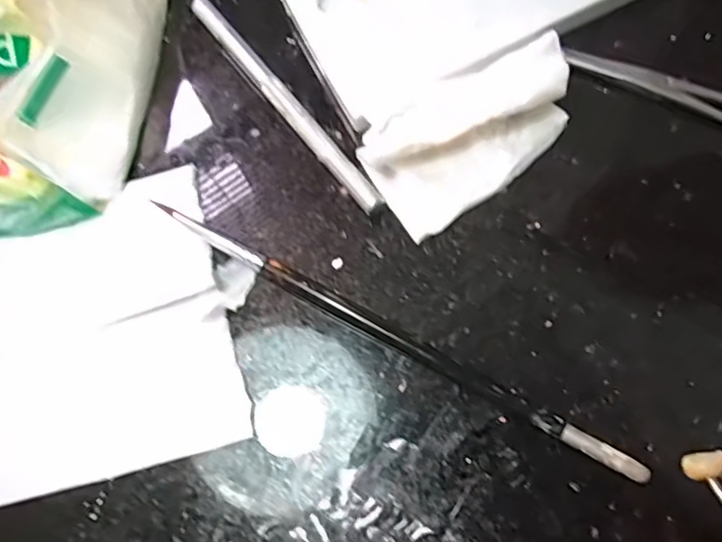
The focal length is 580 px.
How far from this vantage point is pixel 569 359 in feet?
0.621

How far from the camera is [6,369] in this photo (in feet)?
0.670

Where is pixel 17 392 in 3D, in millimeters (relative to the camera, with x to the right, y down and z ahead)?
(-119, 42, 202)

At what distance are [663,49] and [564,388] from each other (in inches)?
5.47

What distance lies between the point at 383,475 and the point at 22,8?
0.653 feet

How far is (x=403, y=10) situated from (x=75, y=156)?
0.438ft

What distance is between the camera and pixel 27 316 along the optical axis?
0.210m

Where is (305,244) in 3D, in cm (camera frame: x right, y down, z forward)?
(-2.0, -0.9, 21.0)

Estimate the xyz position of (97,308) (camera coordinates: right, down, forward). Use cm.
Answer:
(-9.4, 1.4, 20.9)

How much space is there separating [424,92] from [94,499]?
18.0cm

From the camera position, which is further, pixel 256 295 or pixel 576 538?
pixel 256 295

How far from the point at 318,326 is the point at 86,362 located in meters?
0.083

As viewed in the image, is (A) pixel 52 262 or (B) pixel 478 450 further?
(A) pixel 52 262

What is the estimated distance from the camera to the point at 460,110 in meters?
0.207

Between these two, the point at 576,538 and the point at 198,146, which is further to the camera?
the point at 198,146

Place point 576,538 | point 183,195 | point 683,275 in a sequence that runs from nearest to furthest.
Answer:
point 576,538, point 683,275, point 183,195

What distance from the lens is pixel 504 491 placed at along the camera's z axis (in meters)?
0.178

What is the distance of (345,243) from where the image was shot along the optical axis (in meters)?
0.209

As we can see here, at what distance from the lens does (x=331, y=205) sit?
0.214 m

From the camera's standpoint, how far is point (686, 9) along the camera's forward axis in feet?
0.749

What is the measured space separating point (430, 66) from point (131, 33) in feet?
0.365

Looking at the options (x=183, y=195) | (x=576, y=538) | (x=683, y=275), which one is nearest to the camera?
(x=576, y=538)

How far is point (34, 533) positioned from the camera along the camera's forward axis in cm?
18.4
